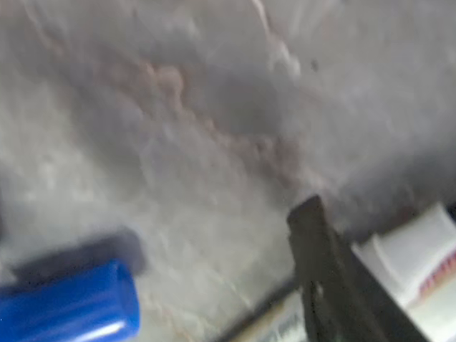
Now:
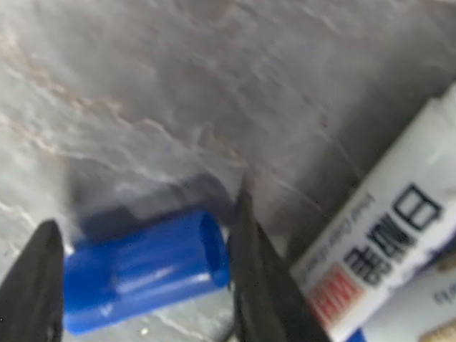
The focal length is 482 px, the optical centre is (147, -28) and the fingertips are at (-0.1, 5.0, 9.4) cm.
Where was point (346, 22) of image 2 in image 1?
[227, 199]
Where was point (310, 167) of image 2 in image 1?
[209, 301]
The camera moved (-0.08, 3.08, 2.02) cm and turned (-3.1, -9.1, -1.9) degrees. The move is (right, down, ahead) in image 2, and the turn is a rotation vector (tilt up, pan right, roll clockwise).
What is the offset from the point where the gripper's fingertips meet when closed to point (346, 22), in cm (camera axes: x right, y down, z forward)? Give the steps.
In image 1: (227, 199)
Lens distortion: small, but non-square pixels can throw off triangulation
Estimated depth: about 7.5 cm
Right of the camera = (x - centre x) * depth / focal length = (346 - 147) * 7.5 / 482 = 3.1 cm
Down from the camera = (y - centre y) * depth / focal length = (22 - (-28)) * 7.5 / 482 = 0.8 cm
Offset = (right, down, depth) - fingertips = (3.1, 0.8, 7.5) - (-0.1, 5.0, 9.4) = (3.2, -4.2, -1.9) cm
Between the fingers? no
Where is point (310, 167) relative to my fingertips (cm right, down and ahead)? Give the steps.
In image 1: (209, 301)
Lens distortion: small, but non-square pixels can throw off triangulation
Estimated depth: about 8.9 cm
Right of the camera: about 3.0 cm
Down from the camera: about 3.4 cm
Offset = (right, down, depth) - fingertips = (3.0, 3.4, 8.9) - (-0.1, 5.0, 9.4) = (3.1, -1.6, -0.5) cm
Between the fingers? maybe
